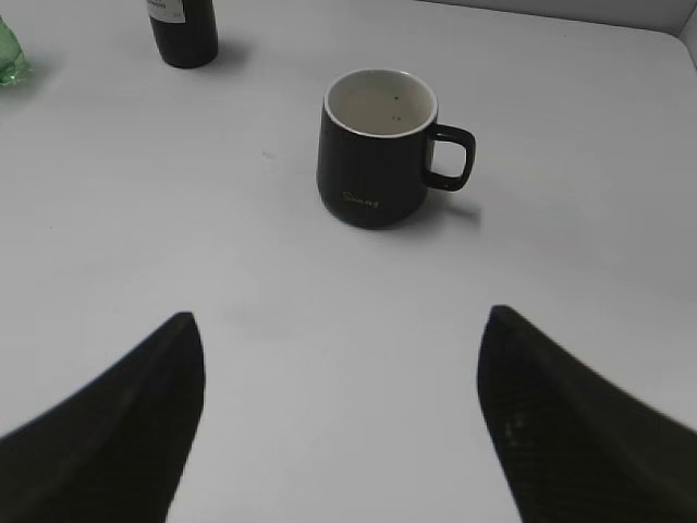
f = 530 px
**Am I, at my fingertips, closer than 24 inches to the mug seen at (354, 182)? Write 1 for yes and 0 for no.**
1

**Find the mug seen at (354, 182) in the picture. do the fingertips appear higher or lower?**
lower

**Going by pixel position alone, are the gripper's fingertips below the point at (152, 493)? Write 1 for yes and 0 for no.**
0

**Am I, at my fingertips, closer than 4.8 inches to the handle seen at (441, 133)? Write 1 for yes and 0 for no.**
0

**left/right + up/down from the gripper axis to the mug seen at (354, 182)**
right by 0.4 inches, down by 1.7 inches

